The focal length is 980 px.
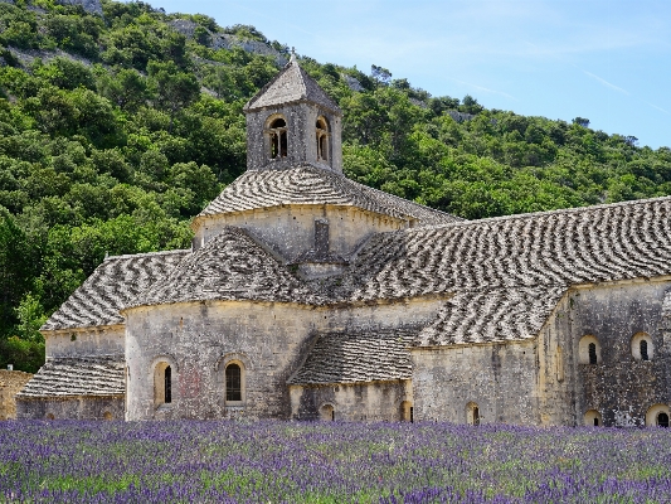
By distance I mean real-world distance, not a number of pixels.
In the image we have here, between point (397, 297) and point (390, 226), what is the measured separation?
6.87m

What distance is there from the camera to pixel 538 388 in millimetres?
28560

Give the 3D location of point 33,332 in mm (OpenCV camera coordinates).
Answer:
(-16330, 4321, 53189)

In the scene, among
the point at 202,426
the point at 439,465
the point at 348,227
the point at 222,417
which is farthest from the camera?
the point at 348,227

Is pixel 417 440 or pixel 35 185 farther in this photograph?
pixel 35 185

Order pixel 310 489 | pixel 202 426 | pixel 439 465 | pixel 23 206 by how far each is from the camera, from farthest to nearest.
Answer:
pixel 23 206 > pixel 202 426 > pixel 439 465 > pixel 310 489

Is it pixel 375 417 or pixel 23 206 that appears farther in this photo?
pixel 23 206

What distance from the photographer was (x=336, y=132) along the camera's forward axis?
40313mm

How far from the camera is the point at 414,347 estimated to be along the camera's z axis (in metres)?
30.1

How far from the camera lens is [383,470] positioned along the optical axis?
539 inches

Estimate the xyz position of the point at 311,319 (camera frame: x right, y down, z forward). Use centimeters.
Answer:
(-83, 232, 3391)

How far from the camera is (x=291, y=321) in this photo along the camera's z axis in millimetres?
33134

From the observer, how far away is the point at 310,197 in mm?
35693

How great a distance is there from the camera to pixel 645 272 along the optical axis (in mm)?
29837

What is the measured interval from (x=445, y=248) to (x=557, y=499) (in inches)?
986

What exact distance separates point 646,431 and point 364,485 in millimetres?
11944

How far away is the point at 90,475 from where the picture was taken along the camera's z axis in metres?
12.8

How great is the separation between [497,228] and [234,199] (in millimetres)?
9845

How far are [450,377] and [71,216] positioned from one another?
47119mm

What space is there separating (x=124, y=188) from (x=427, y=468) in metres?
66.9

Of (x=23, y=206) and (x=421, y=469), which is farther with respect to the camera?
(x=23, y=206)

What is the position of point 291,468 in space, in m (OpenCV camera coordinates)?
(-0.63, 3.07, 13.98)

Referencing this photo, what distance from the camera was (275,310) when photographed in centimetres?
3257
